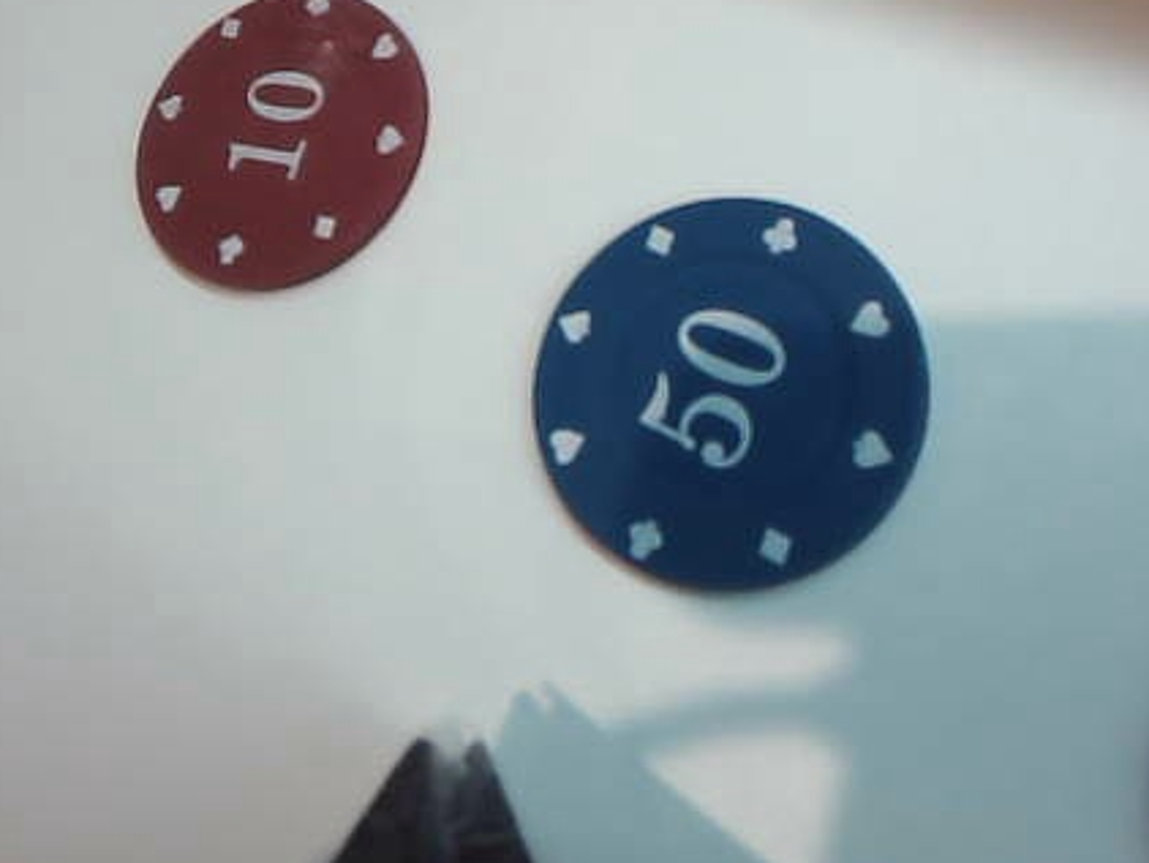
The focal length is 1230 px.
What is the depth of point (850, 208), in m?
0.123
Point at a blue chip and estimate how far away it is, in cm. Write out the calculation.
Position in the image: (736, 390)
Edge pixels: (732, 197), (732, 592)
Apparent span = 592 - 197 = 395 px
Actual span ≈ 3.9 cm
Distance = focal length × actual span / apparent span = 1230 × 3.9 / 395 = 12.1 cm
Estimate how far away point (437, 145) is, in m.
0.142
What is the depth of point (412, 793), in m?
0.096
